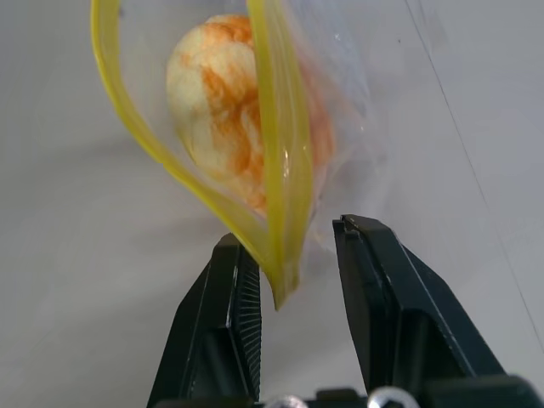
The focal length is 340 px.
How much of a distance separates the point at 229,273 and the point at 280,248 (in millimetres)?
14

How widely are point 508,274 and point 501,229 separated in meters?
0.034

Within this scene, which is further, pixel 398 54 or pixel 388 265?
pixel 398 54

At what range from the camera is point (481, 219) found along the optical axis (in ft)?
0.800

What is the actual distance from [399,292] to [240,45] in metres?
0.089

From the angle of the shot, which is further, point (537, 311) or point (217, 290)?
point (537, 311)

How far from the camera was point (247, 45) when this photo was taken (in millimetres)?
109

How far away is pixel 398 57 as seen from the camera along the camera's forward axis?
0.229m

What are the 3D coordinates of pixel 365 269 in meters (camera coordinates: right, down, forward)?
(0.020, 0.013, 0.069)

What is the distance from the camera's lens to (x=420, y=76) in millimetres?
235

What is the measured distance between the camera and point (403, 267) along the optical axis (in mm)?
66

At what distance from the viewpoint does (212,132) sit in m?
0.107

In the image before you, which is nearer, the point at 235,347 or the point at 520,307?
the point at 235,347

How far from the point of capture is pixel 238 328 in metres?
0.063

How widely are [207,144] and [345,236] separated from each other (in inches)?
2.18

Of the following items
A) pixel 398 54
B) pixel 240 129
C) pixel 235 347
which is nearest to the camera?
pixel 235 347

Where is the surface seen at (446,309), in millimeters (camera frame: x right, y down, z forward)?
(33, 19, 61)

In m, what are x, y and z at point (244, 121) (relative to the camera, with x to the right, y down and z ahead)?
(-0.007, -0.026, 0.104)

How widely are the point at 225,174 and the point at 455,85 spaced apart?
0.224 meters

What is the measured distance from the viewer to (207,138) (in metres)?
0.108

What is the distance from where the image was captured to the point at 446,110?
9.50 inches

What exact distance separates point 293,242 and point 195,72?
0.220 feet

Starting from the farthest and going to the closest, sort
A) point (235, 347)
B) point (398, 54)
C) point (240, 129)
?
1. point (398, 54)
2. point (240, 129)
3. point (235, 347)
